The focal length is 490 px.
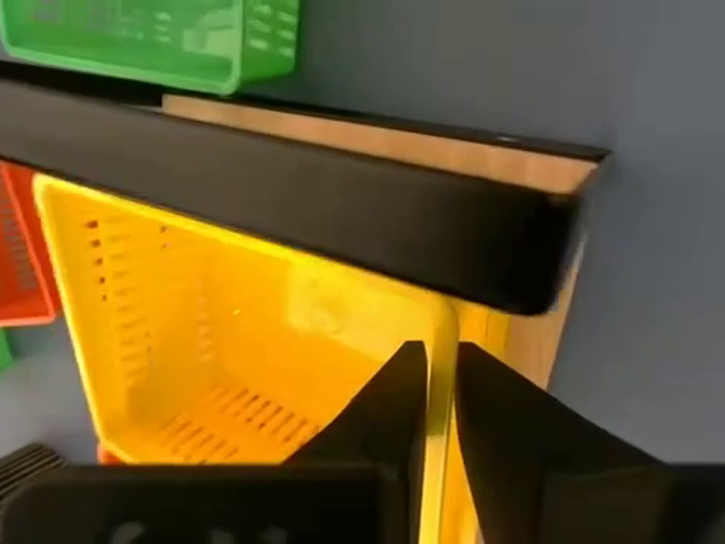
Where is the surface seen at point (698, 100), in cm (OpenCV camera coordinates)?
(12.3, -6.3, 17.0)

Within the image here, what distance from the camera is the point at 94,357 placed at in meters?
0.190

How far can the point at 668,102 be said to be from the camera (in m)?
0.174

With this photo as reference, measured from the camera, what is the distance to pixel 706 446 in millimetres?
195

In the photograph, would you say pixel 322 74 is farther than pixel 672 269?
Yes

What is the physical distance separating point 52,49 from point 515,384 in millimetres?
286

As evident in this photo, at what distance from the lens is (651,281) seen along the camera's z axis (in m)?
0.191

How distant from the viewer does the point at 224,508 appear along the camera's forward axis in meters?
0.035

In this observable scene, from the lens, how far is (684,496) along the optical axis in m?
0.033

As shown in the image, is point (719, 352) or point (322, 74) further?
point (322, 74)

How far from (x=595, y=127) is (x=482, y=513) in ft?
0.534

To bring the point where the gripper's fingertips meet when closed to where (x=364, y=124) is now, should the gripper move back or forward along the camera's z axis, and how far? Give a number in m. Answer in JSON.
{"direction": "forward", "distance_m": 0.095}

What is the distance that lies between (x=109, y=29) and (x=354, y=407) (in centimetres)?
29.1

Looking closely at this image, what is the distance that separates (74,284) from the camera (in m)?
0.177

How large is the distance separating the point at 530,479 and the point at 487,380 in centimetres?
2.4

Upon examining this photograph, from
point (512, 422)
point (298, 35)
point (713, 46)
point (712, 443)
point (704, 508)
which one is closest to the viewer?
point (704, 508)

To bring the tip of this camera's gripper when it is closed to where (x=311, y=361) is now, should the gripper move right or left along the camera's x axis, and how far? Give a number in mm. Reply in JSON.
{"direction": "left", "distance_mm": 38}

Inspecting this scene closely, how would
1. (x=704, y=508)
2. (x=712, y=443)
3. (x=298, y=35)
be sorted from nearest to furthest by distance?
(x=704, y=508) < (x=712, y=443) < (x=298, y=35)

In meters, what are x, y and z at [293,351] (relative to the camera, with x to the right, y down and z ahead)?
(-0.029, 0.033, 0.208)

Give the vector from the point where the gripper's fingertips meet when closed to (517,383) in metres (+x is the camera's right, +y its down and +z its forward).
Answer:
(0.008, -0.002, -0.029)

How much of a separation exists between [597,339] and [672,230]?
0.179ft

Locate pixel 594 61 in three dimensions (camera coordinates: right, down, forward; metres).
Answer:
(0.089, -0.081, 0.182)

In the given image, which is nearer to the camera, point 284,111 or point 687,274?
point 687,274

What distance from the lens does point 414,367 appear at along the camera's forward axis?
8.7 cm

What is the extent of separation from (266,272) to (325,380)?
1.98 inches

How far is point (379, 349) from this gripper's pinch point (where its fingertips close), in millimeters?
80

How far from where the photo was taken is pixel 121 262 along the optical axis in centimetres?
18.8
